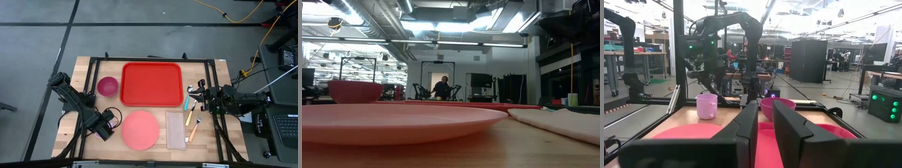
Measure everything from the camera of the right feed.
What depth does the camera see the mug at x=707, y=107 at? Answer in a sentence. The distance from the camera to the mug at x=707, y=107 is 0.62 m.
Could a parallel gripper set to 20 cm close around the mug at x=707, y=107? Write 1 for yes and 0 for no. 1
